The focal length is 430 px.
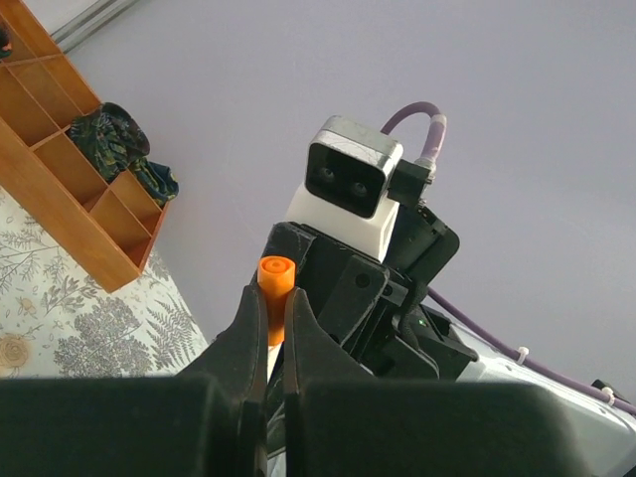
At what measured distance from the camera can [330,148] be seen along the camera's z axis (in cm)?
20.8

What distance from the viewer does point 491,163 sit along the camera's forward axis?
27.09 inches

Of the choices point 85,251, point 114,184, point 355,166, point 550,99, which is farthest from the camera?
point 550,99

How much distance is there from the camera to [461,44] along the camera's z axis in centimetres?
68.0

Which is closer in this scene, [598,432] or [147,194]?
[598,432]

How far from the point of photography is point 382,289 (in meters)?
0.21

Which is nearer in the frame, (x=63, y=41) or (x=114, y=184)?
(x=114, y=184)

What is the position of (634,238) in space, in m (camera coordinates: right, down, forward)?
(0.476, -0.001, 0.674)

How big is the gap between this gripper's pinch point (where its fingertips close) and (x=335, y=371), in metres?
0.07

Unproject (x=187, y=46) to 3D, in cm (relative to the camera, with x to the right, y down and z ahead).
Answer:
(-22.4, -32.9, 71.6)

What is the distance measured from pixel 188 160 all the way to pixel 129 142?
14.9cm

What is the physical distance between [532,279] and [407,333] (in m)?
0.48

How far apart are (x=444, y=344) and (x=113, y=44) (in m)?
0.74

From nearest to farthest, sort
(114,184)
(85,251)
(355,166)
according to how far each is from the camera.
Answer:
1. (355,166)
2. (85,251)
3. (114,184)

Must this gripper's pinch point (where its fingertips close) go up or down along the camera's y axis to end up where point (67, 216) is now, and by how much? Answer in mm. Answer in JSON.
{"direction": "up", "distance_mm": 44}

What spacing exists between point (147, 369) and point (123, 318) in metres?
0.07

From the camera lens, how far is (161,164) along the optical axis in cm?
72.9

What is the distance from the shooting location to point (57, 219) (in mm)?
434

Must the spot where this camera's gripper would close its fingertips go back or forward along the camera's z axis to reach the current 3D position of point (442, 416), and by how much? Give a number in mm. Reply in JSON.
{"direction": "back", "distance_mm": 115}

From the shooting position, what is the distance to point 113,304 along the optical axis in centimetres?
48.4

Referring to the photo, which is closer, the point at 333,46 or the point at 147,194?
the point at 147,194

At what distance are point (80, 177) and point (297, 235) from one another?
1.330 ft

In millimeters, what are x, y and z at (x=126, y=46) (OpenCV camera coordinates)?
(-335, -337, 724)

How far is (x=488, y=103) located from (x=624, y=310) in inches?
14.96

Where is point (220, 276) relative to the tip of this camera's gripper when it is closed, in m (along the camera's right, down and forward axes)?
(-0.158, 0.046, 0.583)

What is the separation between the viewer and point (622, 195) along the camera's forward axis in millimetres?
672

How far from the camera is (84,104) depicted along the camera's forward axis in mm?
596
